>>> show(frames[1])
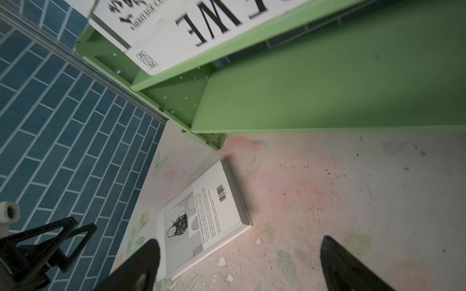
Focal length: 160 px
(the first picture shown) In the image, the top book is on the left.
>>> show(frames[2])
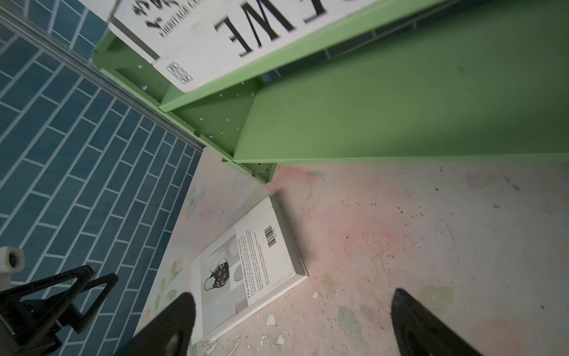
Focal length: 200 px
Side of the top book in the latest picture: left.
